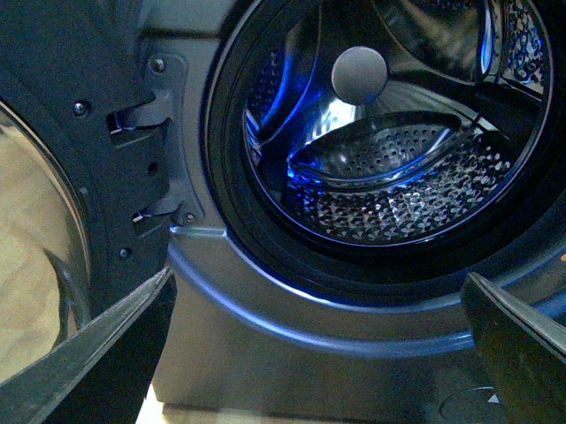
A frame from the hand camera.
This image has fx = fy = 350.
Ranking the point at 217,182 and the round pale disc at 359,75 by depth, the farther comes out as the round pale disc at 359,75.
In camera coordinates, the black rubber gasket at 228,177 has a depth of 0.350 meters.
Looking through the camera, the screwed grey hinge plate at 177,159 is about 0.332 meters away.
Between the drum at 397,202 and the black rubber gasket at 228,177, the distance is 0.357 meters.
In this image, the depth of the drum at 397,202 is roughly 0.604 meters.
